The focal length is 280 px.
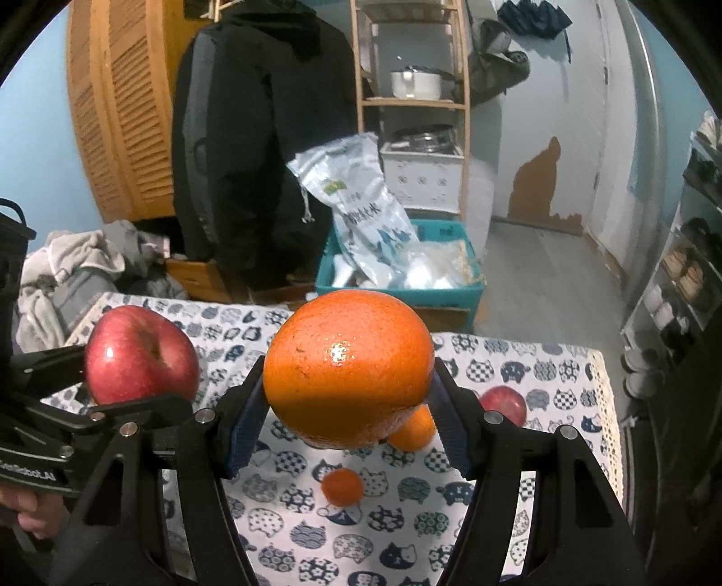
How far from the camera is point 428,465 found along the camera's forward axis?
28.6 cm

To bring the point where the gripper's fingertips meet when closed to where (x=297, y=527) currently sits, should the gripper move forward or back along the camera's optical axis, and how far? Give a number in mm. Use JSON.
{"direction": "forward", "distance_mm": 99}

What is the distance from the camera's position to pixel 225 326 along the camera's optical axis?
47.8cm

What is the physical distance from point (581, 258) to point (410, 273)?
1.296 meters

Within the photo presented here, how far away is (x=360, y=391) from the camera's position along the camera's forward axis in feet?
0.255

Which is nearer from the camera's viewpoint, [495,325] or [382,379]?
[382,379]

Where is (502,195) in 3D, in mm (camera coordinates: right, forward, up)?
(889, 1377, 560)

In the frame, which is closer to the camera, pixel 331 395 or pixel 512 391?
pixel 331 395

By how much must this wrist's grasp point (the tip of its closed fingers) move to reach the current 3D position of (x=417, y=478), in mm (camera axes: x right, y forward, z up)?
(81, 145, -189)

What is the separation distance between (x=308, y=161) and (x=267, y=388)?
54.0 cm

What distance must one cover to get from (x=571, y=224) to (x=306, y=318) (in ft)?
6.321

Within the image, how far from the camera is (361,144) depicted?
0.587 m

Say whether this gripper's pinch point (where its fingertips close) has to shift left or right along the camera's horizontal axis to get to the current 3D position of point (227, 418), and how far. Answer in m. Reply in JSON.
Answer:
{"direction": "left", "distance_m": 0.038}

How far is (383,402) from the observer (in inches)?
3.11

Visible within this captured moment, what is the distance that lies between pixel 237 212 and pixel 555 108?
1607 millimetres

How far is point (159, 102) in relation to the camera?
0.537m

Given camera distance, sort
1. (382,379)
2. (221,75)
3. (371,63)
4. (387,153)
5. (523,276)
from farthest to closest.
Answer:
1. (523,276)
2. (371,63)
3. (387,153)
4. (221,75)
5. (382,379)

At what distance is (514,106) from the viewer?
1.017 meters

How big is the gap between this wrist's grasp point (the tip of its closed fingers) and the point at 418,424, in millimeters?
207

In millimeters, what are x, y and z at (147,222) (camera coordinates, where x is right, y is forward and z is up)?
(-870, 950, 298)

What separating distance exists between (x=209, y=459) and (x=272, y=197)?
687 millimetres

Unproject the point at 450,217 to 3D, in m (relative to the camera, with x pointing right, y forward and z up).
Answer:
(0.288, 0.736, 0.211)

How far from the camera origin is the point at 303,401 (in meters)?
0.082

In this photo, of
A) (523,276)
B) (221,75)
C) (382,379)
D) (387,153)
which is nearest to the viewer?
(382,379)

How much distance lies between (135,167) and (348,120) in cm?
77.7

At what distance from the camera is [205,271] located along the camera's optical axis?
950mm

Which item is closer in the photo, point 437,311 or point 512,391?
point 512,391
